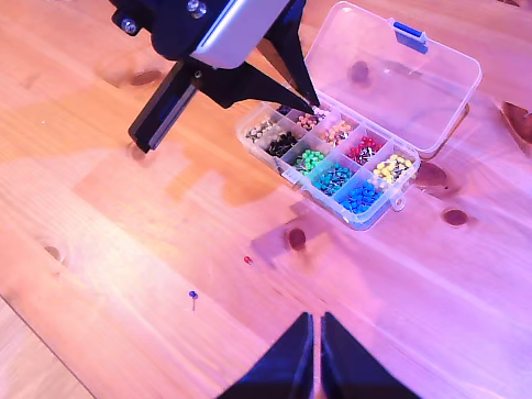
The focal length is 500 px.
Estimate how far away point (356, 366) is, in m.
0.099
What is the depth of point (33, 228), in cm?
37.5
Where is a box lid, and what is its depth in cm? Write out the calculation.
Position in the image: (412, 84)
Endpoints: (317, 34), (462, 113)
Size in the image = sqrt((462 - 317)^2 + (113 - 34)^2) = 165 px
Real size: about 12.4 cm
Depth = focal length * real size / size in the image = 500 * 12.4 / 165 = 37.6 cm
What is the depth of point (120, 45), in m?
0.468
